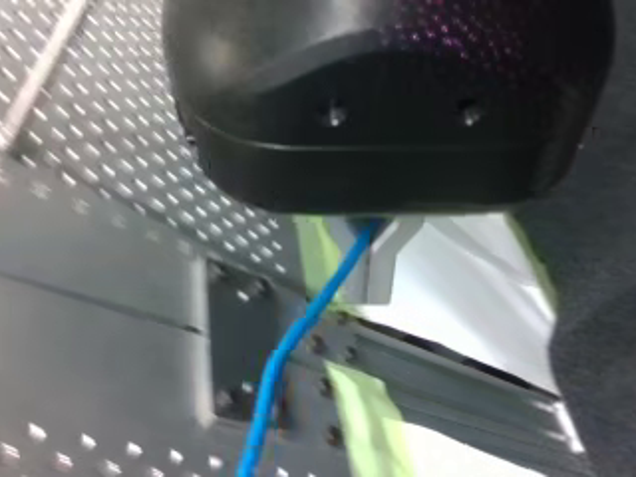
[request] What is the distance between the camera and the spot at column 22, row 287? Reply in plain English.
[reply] Roughly 265 millimetres.
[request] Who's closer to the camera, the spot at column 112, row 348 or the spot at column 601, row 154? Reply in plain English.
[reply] The spot at column 112, row 348 is closest.
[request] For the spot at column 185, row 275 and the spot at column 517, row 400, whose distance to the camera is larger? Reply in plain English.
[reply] the spot at column 517, row 400
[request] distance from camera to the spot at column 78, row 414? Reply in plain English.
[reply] I'd say 247 millimetres.
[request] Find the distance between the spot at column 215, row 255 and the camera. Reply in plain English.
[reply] 364 millimetres or so.
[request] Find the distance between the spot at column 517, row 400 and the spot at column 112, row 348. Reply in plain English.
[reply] The distance is about 392 millimetres.
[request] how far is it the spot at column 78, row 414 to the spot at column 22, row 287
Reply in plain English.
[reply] approx 62 millimetres
